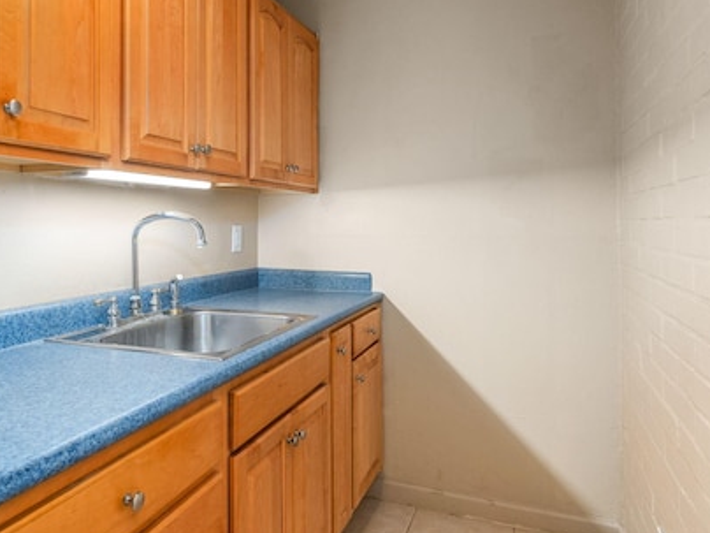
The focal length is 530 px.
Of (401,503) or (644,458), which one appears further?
(401,503)

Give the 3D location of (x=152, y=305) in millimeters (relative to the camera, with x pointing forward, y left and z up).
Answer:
(1779, 705, -133)

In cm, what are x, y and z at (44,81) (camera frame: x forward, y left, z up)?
(105, 65, 39)

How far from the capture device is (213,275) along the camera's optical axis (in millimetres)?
2208

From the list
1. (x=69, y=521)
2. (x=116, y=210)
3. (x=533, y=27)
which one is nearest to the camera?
(x=69, y=521)

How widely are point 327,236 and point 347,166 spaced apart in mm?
339

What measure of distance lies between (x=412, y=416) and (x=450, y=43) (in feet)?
5.38

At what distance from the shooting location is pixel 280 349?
1385 mm

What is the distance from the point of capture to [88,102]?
117cm

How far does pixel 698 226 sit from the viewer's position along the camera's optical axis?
1200mm

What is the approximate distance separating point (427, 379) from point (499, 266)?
0.58m

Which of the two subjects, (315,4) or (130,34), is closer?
(130,34)

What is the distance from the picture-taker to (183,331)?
1833 mm

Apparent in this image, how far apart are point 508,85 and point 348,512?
1805 millimetres

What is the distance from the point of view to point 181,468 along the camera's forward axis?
1014 mm

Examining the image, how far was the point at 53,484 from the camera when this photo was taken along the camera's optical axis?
0.73m

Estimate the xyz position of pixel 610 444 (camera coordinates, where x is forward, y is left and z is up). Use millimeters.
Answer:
(2172, -994, -694)

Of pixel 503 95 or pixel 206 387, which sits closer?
pixel 206 387

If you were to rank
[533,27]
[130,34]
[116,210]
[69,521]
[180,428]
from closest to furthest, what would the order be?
[69,521], [180,428], [130,34], [116,210], [533,27]

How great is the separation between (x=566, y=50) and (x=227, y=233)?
1.59 m

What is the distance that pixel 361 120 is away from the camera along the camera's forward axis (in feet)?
7.93

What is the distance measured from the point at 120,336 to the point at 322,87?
1509mm

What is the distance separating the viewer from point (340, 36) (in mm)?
2431
